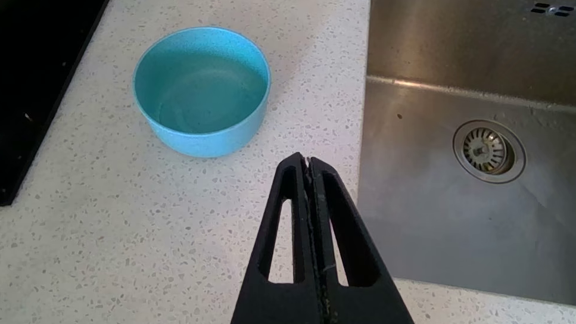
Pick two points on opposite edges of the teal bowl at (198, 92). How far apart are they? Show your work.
Physical span ≈ 12.1 cm
Edges: (187, 155), (211, 27)
Span in the image = sqrt((211 - 187)^2 + (155 - 27)^2) = 130 px
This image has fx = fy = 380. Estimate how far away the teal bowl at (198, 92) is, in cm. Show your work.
Distance = focal length * physical span / span in the image = 380 * 12.1 / 130 = 35.4 cm
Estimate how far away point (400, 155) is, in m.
0.530
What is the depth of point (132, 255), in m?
0.325
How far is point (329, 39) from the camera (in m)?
0.428
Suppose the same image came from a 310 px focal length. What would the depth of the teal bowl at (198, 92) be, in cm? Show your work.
Distance = focal length * physical span / span in the image = 310 * 12.1 / 130 = 28.9 cm
